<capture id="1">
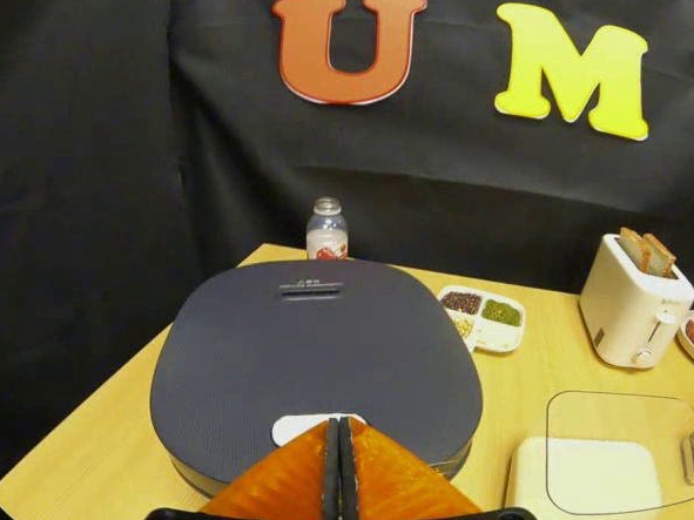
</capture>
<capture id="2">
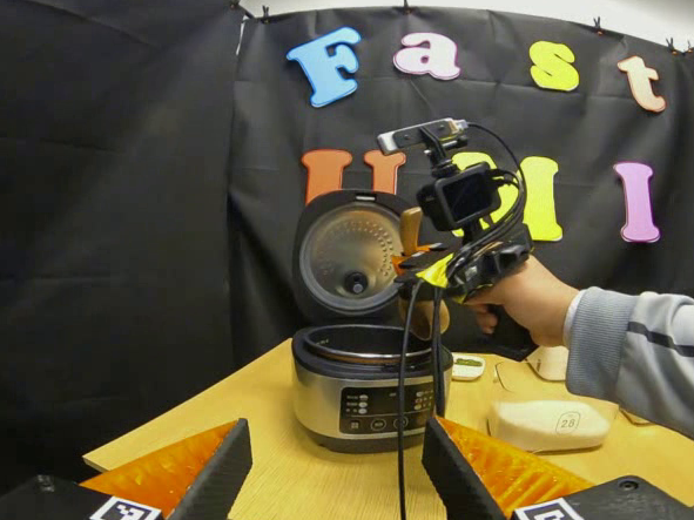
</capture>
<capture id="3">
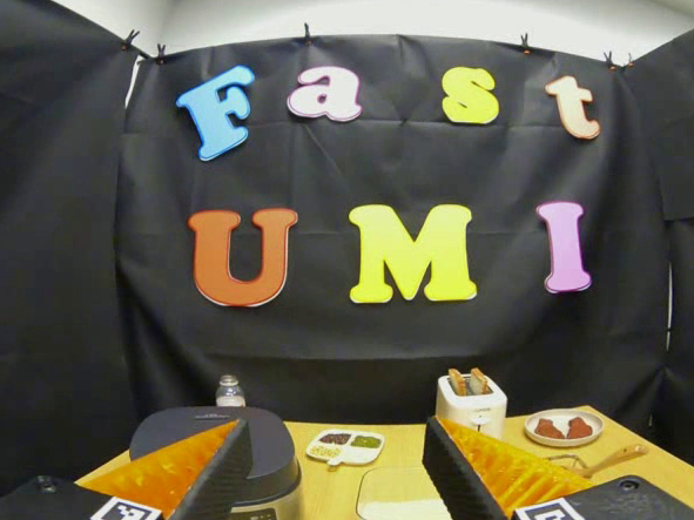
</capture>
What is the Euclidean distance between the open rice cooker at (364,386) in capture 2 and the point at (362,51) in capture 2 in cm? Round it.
122

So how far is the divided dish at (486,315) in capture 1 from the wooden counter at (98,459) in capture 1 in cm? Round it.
59

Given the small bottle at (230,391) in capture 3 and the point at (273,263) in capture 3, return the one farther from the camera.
point at (273,263) in capture 3

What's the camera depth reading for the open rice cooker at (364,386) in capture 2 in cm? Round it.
42

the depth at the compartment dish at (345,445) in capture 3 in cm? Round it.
72

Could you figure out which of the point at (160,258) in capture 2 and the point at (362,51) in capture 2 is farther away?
point at (362,51) in capture 2

